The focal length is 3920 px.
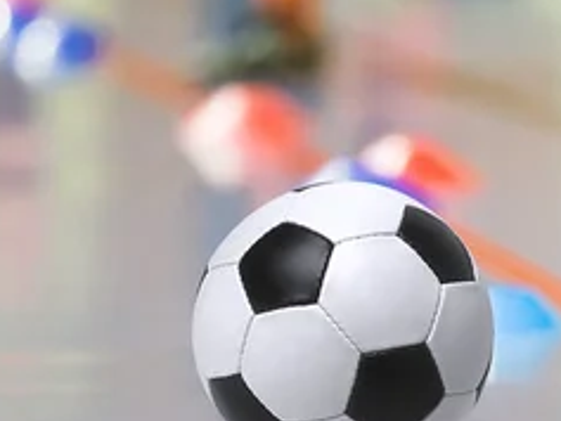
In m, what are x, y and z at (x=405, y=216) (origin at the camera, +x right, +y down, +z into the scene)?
(0.14, 0.01, 4.49)

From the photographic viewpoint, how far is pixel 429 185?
24.8 feet

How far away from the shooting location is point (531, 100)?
987cm

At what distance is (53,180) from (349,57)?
3596 millimetres

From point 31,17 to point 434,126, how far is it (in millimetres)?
2731

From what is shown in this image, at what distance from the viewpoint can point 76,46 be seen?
10.9 metres

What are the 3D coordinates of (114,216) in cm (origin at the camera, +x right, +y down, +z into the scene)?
(-30, 1, 705)

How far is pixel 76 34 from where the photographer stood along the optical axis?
1093cm

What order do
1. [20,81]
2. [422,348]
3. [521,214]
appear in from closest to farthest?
[422,348] → [521,214] → [20,81]

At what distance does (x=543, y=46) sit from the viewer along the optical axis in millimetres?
11801

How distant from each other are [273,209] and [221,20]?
8471 millimetres

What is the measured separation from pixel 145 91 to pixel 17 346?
4.64 metres

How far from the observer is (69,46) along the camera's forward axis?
10875mm

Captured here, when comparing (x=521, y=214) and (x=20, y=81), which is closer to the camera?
(x=521, y=214)

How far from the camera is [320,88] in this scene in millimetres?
10059

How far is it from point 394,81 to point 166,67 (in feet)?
2.53

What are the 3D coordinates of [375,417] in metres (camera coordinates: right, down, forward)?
(0.10, 0.22, 4.24)

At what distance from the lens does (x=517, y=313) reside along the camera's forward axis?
561cm

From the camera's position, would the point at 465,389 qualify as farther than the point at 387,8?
No

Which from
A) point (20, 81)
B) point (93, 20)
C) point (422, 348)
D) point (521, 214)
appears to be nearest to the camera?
point (422, 348)

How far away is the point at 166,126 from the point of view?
897 cm

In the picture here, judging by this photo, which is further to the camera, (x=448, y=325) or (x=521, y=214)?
(x=521, y=214)

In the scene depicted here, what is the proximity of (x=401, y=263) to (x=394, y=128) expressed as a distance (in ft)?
15.4
